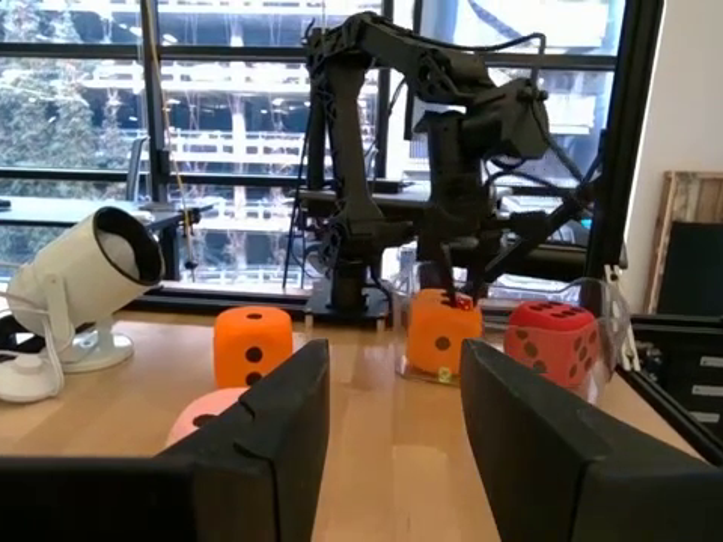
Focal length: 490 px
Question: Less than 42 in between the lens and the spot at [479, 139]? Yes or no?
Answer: yes

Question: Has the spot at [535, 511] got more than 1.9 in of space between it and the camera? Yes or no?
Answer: yes

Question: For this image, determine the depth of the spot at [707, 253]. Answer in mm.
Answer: 2796 mm

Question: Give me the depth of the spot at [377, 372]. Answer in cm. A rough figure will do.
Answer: 59 cm

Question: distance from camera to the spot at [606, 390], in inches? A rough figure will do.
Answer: 23 in

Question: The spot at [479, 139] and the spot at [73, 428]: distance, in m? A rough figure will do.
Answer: 0.49 m

